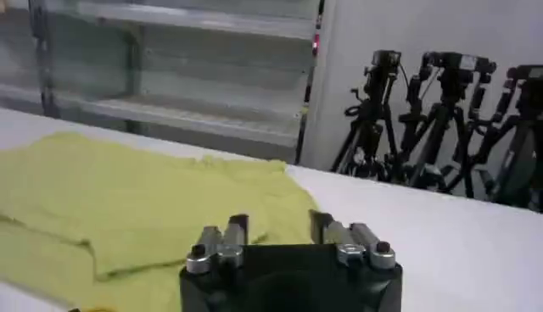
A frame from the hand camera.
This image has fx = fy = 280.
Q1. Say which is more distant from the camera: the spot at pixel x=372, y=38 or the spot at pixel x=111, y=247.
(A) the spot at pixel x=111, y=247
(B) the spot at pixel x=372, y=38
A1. B

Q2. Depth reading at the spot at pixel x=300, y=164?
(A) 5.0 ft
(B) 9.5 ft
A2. A

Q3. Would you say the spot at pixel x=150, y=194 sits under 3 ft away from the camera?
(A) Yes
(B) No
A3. A

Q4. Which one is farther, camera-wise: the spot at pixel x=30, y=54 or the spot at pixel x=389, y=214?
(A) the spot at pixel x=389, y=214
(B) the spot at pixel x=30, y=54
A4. B

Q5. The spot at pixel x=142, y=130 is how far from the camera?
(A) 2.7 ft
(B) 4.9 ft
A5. B

